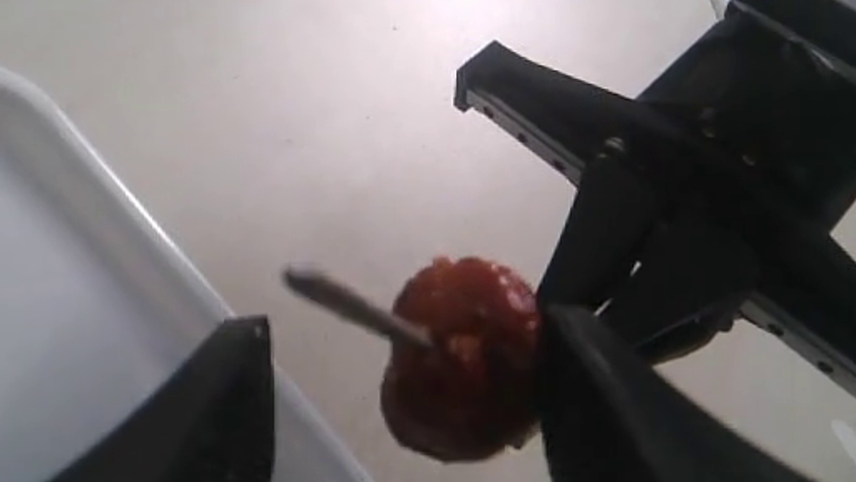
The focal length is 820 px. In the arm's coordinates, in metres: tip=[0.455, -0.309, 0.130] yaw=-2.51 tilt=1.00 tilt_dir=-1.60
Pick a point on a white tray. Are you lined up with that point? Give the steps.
White tray: at (32, 307)
Going straight down, the gripper lands at: (9, 417)
Error right in the picture ~ 0.002 m
Error up in the picture ~ 0.030 m
Picture right, in the arm's axes = (cos(yaw), sin(yaw)) = (cos(-2.51), sin(-2.51)) = (-0.807, -0.590)
Picture up, in the arm's axes = (-sin(yaw), cos(yaw)) = (0.590, -0.807)
Move = error right * picture right + error up * picture up = 0.002 * (-0.807, -0.590) + 0.030 * (0.590, -0.807) = (0.016, -0.025) m
Target = tip + move = (0.455, -0.309) + (0.016, -0.025) = (0.471, -0.334) m
Length of the move = sqrt(0.016**2 + (-0.025)**2) = 0.030 m
Lined up (within 0.02 m)? 0.030 >= 0.02, so no
